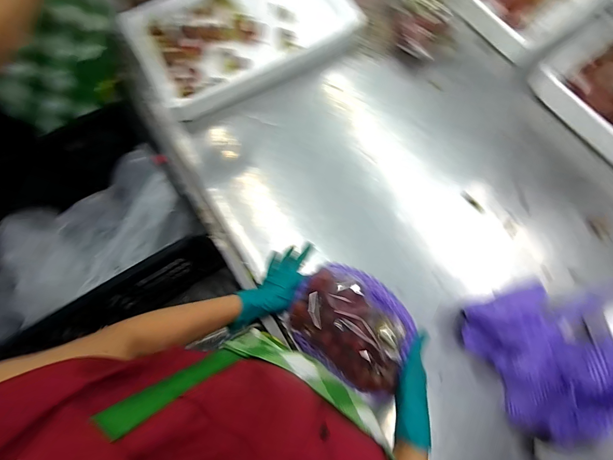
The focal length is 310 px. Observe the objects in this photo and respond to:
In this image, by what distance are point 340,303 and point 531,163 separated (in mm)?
548

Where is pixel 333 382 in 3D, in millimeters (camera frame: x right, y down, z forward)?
(25, 140, 285)

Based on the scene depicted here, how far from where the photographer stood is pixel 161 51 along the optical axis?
75.1 cm

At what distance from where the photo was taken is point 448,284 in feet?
1.95

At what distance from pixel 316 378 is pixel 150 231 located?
24.56 inches

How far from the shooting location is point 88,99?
2.450 ft

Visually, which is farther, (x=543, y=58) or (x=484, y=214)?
(x=543, y=58)

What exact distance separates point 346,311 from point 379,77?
1.898ft

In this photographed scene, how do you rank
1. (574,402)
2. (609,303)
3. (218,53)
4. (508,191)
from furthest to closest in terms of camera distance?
(218,53) > (508,191) > (609,303) > (574,402)

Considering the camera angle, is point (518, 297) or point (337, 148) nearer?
point (518, 297)

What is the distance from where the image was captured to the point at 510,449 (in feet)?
1.64

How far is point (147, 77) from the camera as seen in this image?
2.322 ft

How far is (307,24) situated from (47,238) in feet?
2.80

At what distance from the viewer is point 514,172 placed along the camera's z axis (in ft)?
2.23

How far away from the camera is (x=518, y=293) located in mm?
521

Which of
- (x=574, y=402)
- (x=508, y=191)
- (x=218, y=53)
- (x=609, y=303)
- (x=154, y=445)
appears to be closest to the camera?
(x=154, y=445)

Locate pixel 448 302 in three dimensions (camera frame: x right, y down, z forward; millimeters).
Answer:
(268, 136, 580)

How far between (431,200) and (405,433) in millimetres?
442

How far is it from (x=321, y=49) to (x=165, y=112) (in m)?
0.39

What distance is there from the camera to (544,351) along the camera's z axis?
18.63 inches

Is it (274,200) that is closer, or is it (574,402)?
(574,402)

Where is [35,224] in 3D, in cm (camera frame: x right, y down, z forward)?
(-70.1, -1.3, 83.8)

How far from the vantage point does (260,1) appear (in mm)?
822
